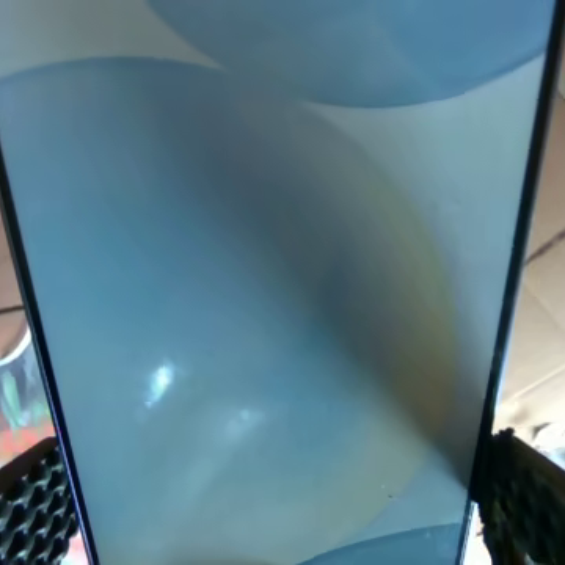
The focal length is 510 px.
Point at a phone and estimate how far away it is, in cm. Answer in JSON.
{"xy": [266, 156], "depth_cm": 6.7}
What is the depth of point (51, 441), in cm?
8.7
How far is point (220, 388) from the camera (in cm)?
8.0
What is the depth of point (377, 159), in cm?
6.7
